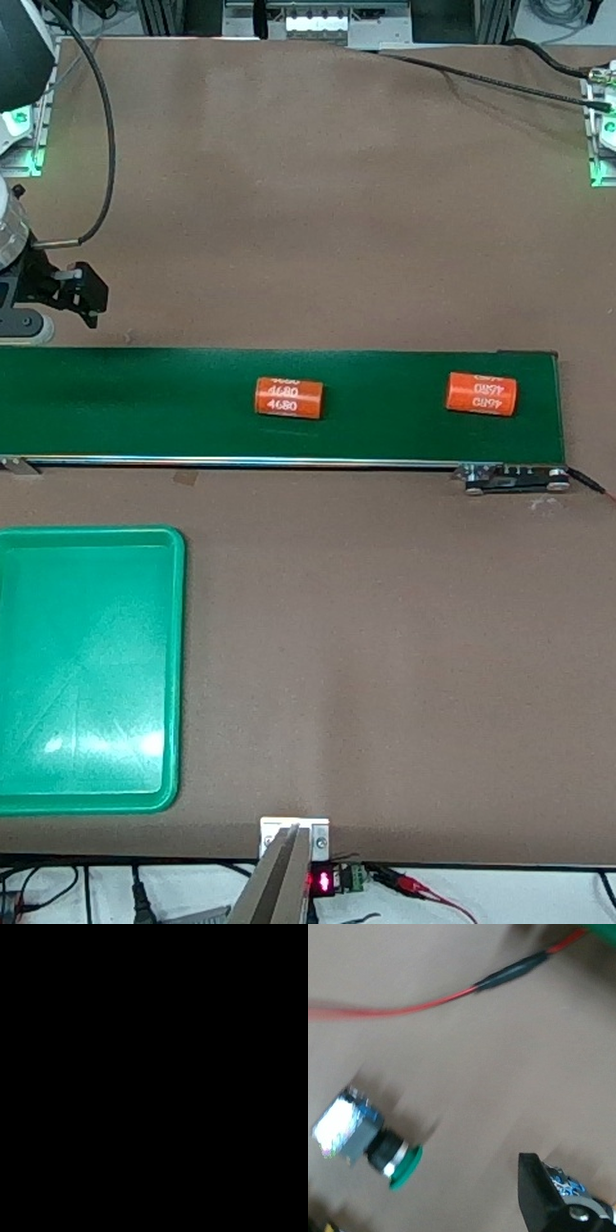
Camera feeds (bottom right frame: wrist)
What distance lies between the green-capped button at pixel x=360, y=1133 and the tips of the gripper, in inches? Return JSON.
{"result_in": 4.3}
